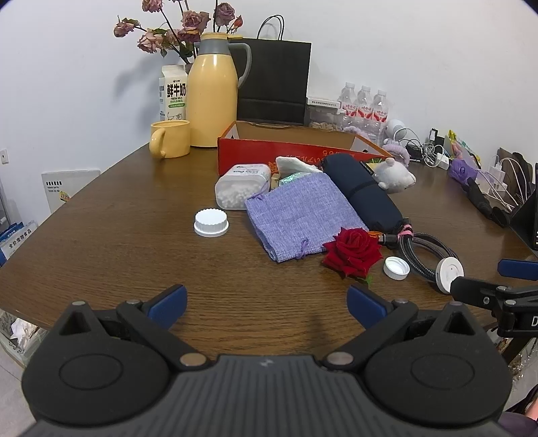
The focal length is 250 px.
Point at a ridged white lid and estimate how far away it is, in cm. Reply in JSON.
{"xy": [210, 222], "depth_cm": 27.5}
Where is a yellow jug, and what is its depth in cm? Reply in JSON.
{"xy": [214, 84], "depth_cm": 53.2}
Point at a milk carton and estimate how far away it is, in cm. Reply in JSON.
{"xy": [172, 82], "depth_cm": 59.3}
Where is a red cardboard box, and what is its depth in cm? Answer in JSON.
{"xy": [245, 143], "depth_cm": 40.3}
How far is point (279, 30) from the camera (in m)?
0.652
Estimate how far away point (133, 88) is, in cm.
73.2
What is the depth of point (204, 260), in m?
0.242
